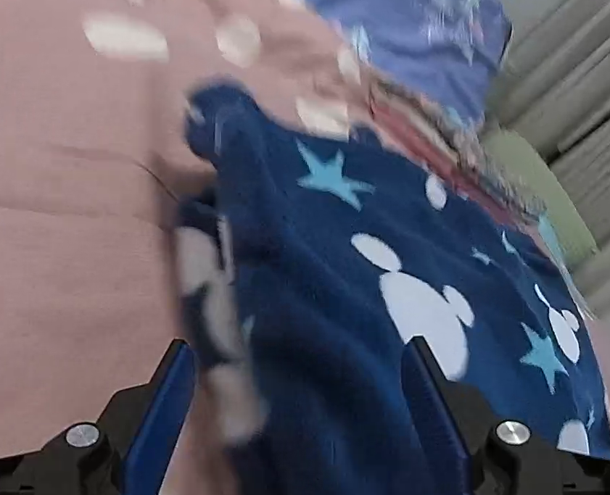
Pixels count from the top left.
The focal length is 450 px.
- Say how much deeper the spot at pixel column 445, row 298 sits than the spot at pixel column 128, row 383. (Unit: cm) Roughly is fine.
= 8
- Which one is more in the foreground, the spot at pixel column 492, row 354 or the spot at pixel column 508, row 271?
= spot at pixel column 492, row 354
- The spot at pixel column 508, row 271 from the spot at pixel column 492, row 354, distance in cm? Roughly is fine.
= 13
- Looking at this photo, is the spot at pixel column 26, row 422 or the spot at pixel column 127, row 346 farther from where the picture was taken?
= spot at pixel column 127, row 346
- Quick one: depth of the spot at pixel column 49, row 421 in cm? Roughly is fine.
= 12
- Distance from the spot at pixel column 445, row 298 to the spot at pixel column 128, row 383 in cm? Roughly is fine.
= 16
